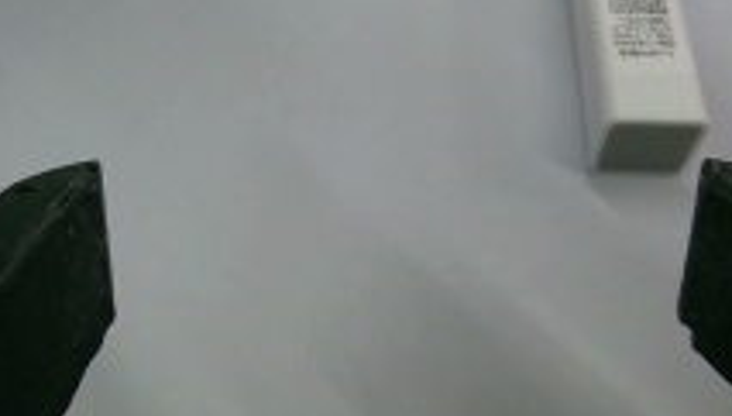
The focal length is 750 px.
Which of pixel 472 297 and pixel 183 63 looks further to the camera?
pixel 183 63

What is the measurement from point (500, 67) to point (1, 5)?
13.8 cm

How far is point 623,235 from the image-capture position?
154 millimetres

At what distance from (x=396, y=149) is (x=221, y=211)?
0.041 metres

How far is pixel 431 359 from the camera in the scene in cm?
14.3

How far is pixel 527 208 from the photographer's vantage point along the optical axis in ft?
0.521

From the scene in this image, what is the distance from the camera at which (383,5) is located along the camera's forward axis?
19.2cm

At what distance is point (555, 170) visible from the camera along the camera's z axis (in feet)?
0.535

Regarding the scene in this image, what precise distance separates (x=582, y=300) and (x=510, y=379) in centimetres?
2.2

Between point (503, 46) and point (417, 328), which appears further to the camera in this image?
point (503, 46)

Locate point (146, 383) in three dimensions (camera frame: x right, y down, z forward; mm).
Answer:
(-42, 33, 143)

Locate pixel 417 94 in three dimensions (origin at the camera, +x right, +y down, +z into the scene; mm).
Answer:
(12, -27, 176)

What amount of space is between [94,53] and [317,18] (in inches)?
2.32

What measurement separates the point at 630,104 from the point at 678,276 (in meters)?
0.035

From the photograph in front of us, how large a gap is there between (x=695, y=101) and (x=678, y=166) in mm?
17

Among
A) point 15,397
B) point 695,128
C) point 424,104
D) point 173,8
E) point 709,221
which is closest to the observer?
point 15,397

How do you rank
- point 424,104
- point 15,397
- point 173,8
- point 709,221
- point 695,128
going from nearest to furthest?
point 15,397, point 709,221, point 695,128, point 424,104, point 173,8

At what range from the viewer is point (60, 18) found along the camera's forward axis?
0.643ft

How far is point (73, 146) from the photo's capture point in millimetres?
173

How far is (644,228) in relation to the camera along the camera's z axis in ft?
0.508

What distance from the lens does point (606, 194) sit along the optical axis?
0.159 meters

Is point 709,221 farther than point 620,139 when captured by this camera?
No

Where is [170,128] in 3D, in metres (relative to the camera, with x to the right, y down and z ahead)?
(-0.047, -0.019, 0.175)
